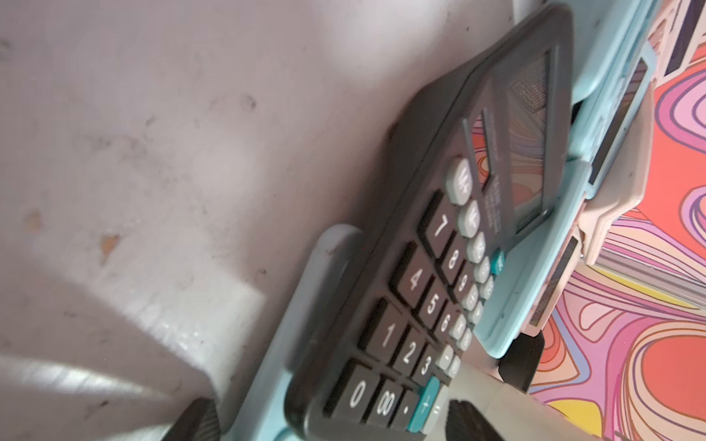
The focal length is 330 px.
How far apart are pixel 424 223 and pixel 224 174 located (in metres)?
0.05

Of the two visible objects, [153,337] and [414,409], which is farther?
[414,409]

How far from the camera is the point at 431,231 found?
0.304 feet

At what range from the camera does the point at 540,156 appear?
138 mm

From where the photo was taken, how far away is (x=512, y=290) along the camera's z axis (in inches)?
7.45

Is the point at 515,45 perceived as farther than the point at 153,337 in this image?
Yes

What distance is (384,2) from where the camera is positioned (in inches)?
3.69

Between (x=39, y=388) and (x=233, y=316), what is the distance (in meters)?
0.04

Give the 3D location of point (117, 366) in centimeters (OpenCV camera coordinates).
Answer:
(-5.5, 3.2, 7.5)

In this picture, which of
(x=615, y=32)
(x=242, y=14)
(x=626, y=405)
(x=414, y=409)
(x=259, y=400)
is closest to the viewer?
(x=242, y=14)

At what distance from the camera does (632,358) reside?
67.8cm

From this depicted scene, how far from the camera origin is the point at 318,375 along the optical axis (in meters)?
0.08

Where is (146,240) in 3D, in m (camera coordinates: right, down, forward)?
(-0.045, 0.004, 0.071)

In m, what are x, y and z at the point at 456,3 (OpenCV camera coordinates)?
(0.035, -0.069, 0.115)

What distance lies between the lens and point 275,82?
0.259 feet

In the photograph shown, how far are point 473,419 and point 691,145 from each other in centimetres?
60.3

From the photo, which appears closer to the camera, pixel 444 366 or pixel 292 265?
pixel 292 265

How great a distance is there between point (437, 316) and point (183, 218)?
8.5 centimetres

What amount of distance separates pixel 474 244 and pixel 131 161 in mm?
102

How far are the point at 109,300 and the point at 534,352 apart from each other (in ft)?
1.41

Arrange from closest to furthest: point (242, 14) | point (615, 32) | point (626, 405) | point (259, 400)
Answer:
1. point (242, 14)
2. point (259, 400)
3. point (615, 32)
4. point (626, 405)

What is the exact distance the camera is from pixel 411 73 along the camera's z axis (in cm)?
11.2

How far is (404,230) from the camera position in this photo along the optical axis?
8.8 centimetres
